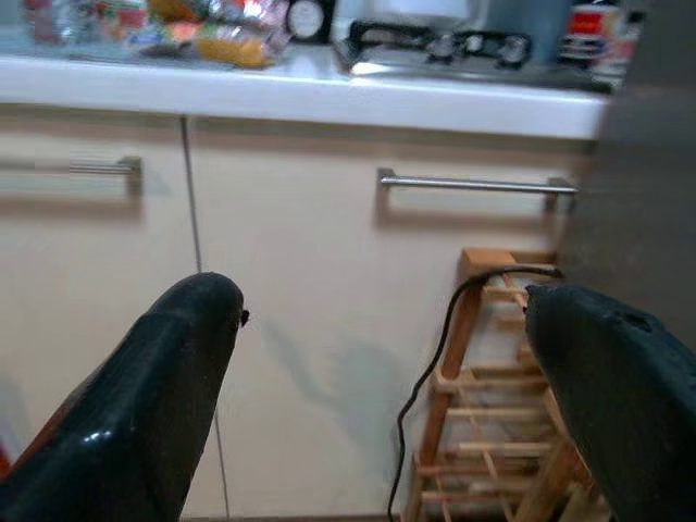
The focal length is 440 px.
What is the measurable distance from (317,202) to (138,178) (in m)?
0.164

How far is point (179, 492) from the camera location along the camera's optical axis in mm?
72

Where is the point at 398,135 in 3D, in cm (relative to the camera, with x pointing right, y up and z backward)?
(4.8, 10.8, -39.7)

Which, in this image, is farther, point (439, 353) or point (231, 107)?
point (439, 353)

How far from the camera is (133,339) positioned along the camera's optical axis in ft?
0.226

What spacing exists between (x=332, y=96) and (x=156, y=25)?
156 mm

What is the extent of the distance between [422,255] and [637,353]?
1.305 ft

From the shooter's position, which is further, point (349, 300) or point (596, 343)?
point (349, 300)

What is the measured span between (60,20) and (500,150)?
406mm

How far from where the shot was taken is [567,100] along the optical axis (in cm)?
38.3

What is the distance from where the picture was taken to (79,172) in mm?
386

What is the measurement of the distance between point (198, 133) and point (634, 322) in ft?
1.236

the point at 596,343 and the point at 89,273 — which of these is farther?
the point at 89,273

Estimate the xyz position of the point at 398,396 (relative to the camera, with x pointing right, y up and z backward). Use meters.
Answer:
(0.070, -0.184, -0.579)

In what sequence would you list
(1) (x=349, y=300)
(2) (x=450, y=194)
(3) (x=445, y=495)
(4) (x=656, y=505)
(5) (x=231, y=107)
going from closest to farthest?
1. (4) (x=656, y=505)
2. (5) (x=231, y=107)
3. (2) (x=450, y=194)
4. (1) (x=349, y=300)
5. (3) (x=445, y=495)

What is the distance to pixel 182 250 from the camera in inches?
17.52

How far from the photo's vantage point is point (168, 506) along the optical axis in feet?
0.224

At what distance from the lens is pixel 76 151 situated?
1.260 ft

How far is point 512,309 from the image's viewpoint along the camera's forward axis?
0.481 meters

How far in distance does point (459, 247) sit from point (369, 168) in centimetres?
13.2

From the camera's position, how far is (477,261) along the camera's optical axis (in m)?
0.449

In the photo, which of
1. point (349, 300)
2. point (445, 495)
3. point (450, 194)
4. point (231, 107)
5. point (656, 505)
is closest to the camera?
point (656, 505)

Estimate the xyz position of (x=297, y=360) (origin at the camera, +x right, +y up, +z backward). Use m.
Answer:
(-0.058, -0.126, -0.533)
